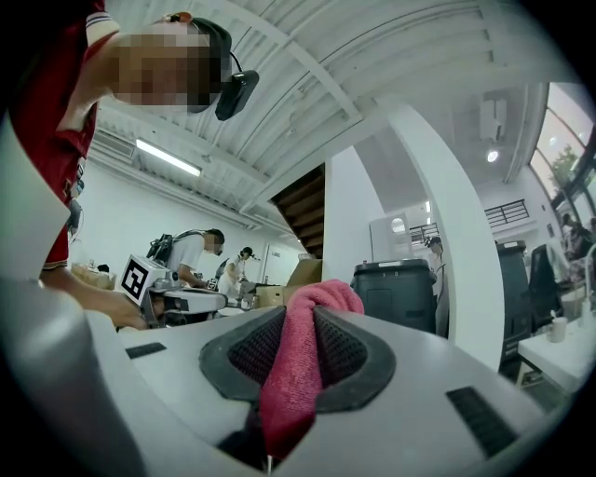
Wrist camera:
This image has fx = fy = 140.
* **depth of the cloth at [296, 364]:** 0.08 m
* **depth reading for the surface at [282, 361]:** 0.08 m
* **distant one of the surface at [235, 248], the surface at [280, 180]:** the surface at [235, 248]
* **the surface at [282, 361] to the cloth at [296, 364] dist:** 0.01 m
